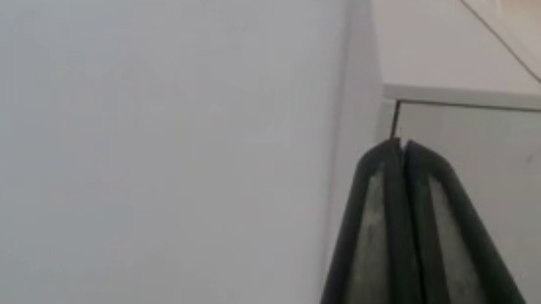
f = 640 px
Range to the spot at pixel (102, 222)? Tell me briefly.
Answer: Its depth is about 70.5 cm.
Which one's nearer, the spot at pixel (312, 228) or the spot at pixel (518, 224)? Tell me briefly.
Answer: Pretty sure it's the spot at pixel (518, 224).
I need to know which of the spot at pixel (475, 146) and the spot at pixel (175, 165) is farther from the camera. Tell me briefly.
Answer: Looks like the spot at pixel (175, 165).
Estimate the camera's range to the spot at pixel (122, 4). Tell me briefly.
Answer: Around 56.0 cm.
What is the distance between the camera and the spot at pixel (504, 230)? Tell me briefly.
Answer: About 35.0 cm from the camera.
